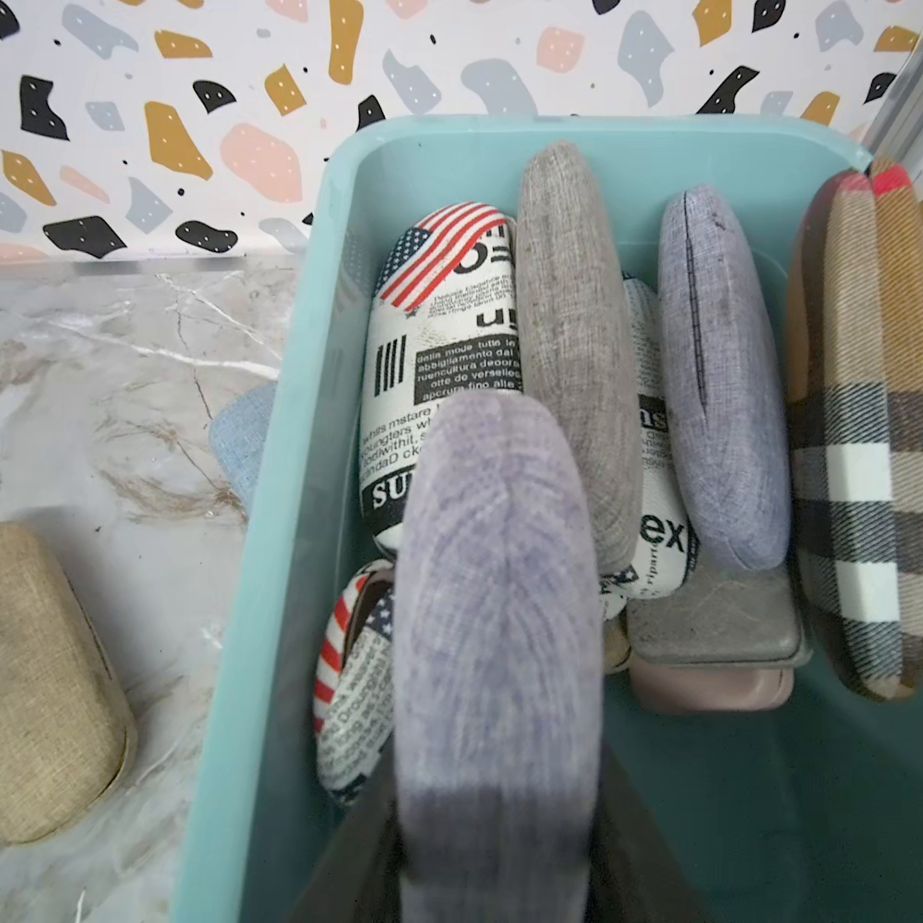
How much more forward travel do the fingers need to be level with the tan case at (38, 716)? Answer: 9.6 cm
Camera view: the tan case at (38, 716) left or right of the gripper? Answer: left
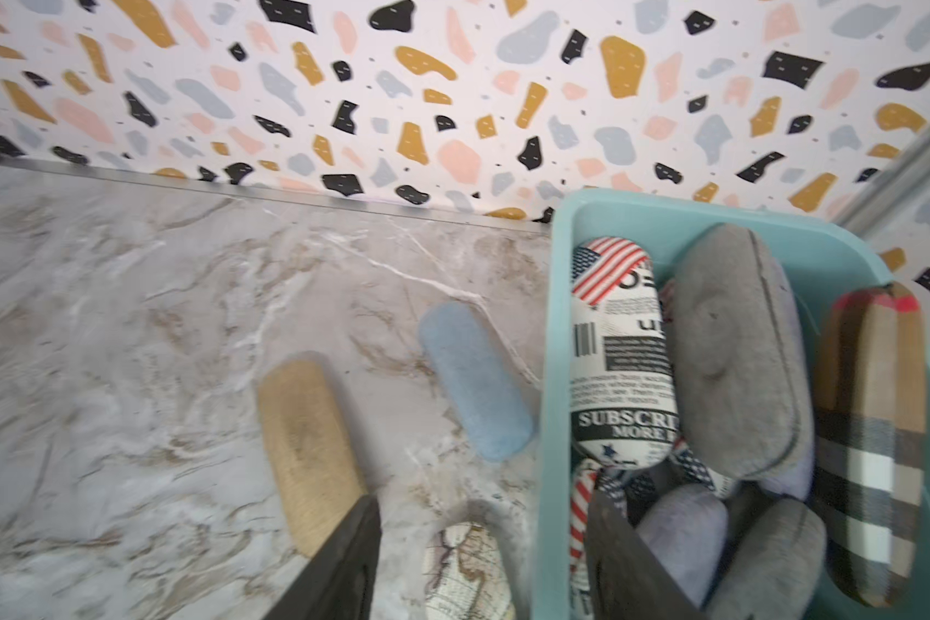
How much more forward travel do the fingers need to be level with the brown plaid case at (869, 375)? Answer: 9.6 cm
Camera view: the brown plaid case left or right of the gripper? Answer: right
